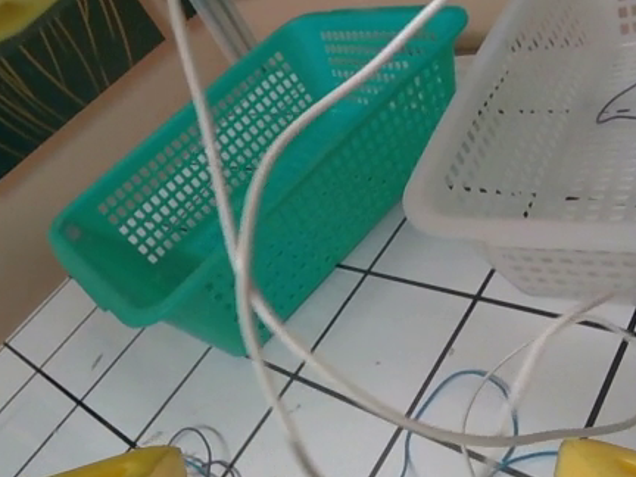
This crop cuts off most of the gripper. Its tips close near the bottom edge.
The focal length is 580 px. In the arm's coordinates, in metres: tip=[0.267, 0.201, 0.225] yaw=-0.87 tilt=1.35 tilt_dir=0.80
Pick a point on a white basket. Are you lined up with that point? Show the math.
White basket: at (555, 165)
Where the gripper would land if lowered straight down: below the image
Gap right in the image ≈ 0.073 m
Gap up in the image ≈ 0.330 m
Image right, in the arm's axes = (cos(yaw), sin(yaw)) = (cos(-0.87), sin(-0.87)) = (0.645, -0.764)
Image up, in the arm's axes = (-sin(yaw), cos(yaw)) = (0.764, 0.645)
Move = gap right × image right + gap up × image up = 0.073 × (0.645, -0.764) + 0.330 × (0.764, 0.645) = (0.299, 0.157) m
Goal = tip + move = (0.267, 0.201) + (0.299, 0.157) = (0.566, 0.358) m
Distance to move = √(0.299² + 0.157²) = 0.338 m
Lined up (within 0.02 m)? 0.338 ≥ 0.02, so no
